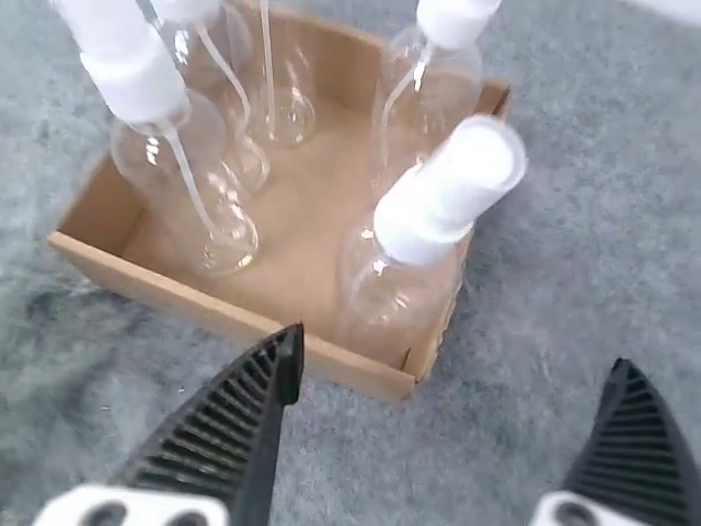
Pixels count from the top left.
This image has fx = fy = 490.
The z-distance from the camera to the surface at (321, 31) is 247 millimeters.
The z-distance from the camera to the surface at (354, 25) is 326 millimeters.
In camera coordinates, the surface at (427, 466) has a depth of 219 millimeters.
Measured in 3D, the distance from the surface at (321, 31) to the surface at (651, 34) is 248 millimeters.
As far as I can tell, the surface at (333, 447) is 220 millimeters from the camera.
The camera depth at the surface at (654, 57) is 336 millimeters.
The distance separating the surface at (246, 123) and the surface at (654, 57) is roughly 278 millimeters.
Looking through the camera, the surface at (651, 34) is about 346 millimeters away.
